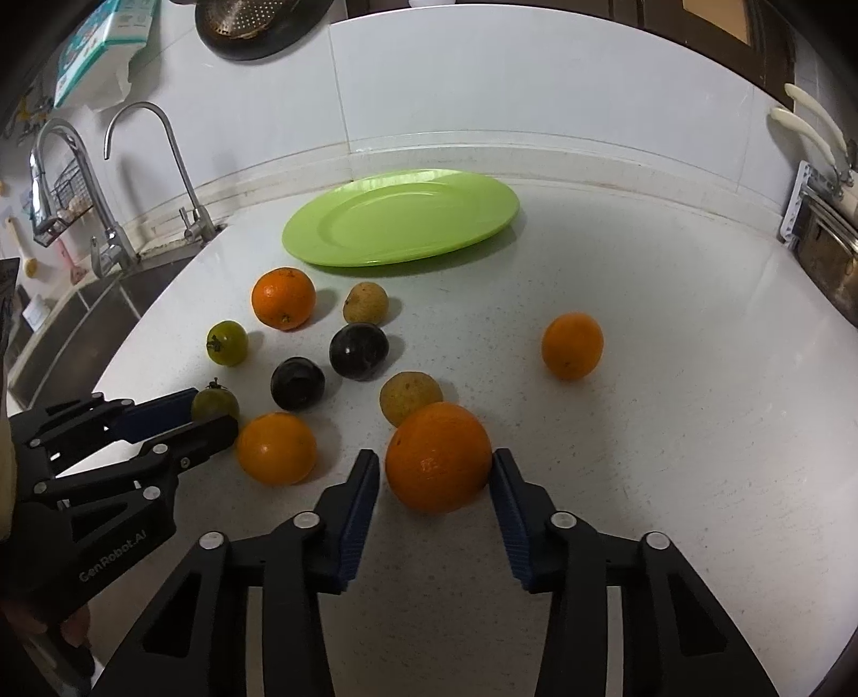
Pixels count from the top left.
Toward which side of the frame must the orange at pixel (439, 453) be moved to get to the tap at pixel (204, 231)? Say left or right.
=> left
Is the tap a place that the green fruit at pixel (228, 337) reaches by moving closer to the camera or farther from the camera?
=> farther
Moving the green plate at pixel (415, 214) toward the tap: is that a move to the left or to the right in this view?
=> left
